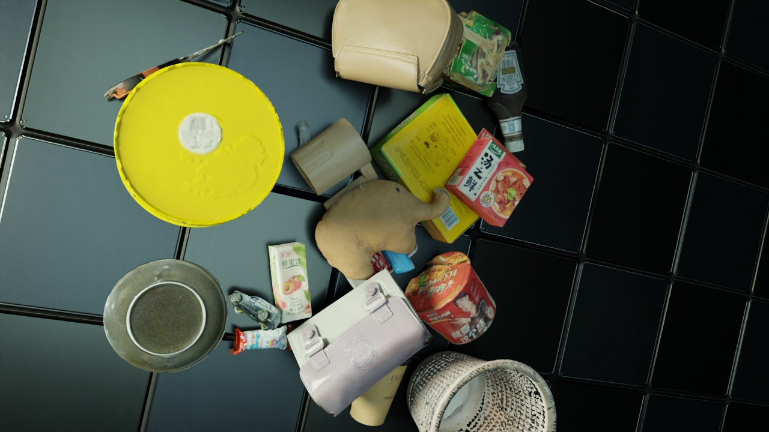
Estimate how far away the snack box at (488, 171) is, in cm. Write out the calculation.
Opposite edges: (510, 151), (471, 209)
True size ≈ 11.7 cm
Size in the image = √((510 − 471)² + (209 − 151)²) = 70 px
Focal length ≈ 550 px
Depth = focal length × true size ÷ size in the image = 550 × 11.7 ÷ 70 = 91.9 cm
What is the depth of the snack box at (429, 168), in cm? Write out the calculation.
Opposite edges: (403, 120), (477, 220)
True size ≈ 21.5 cm
Size in the image = √((477 − 403)² + (220 − 120)²) = 124 px
Depth = focal length × true size ÷ size in the image = 550 × 21.5 ÷ 124 = 95.4 cm
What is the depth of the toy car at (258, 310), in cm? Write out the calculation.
Opposite edges: (230, 293), (279, 325)
True size ≈ 9.0 cm
Size in the image = √((279 − 230)² + (325 − 293)²) = 59 px
Depth = focal length × true size ÷ size in the image = 550 × 9.0 ÷ 59 = 83.9 cm
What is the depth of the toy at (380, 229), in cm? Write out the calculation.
Opposite edges: (329, 263), (443, 189)
True size ≈ 21.9 cm
Size in the image = √((443 − 329)² + (263 − 189)²) = 136 px
Depth = focal length × true size ÷ size in the image = 550 × 21.9 ÷ 136 = 88.6 cm
